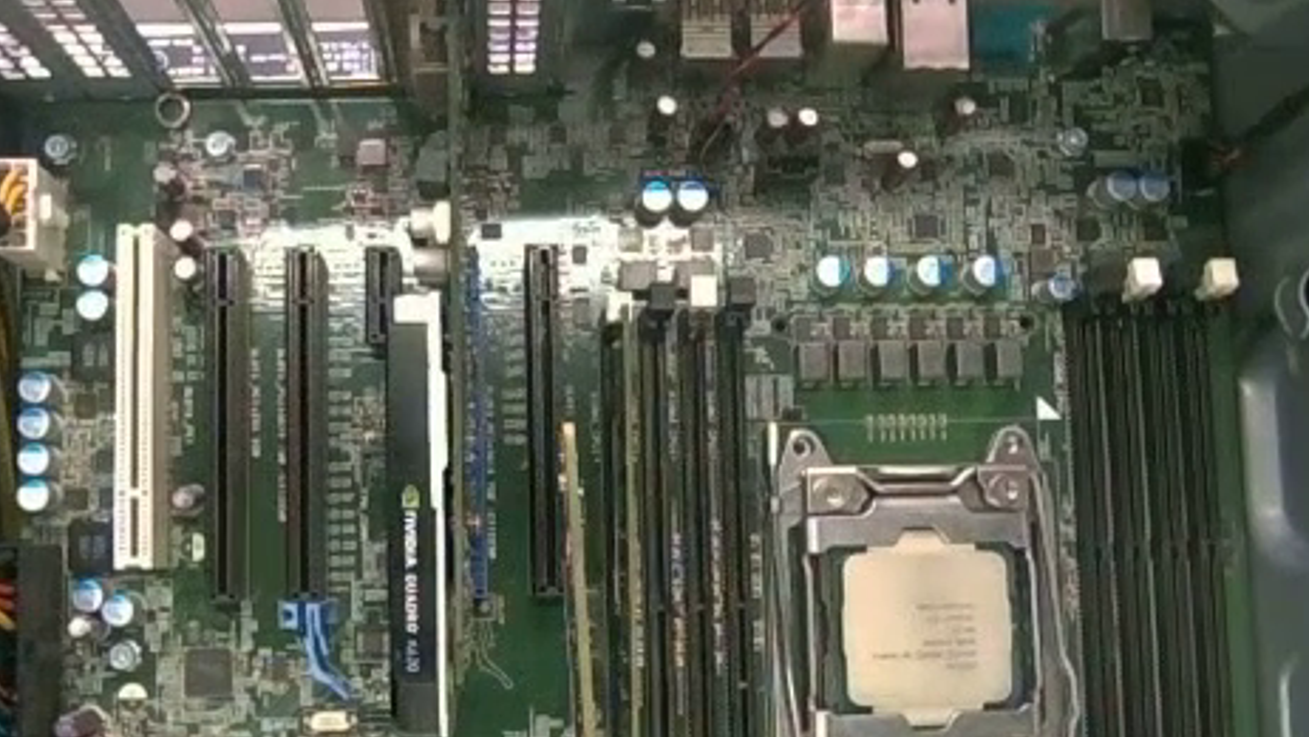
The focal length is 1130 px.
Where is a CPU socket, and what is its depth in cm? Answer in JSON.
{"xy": [913, 576], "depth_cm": 28.5}
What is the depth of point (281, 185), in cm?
29.5
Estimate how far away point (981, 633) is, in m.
0.284
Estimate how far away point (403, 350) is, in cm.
22.3
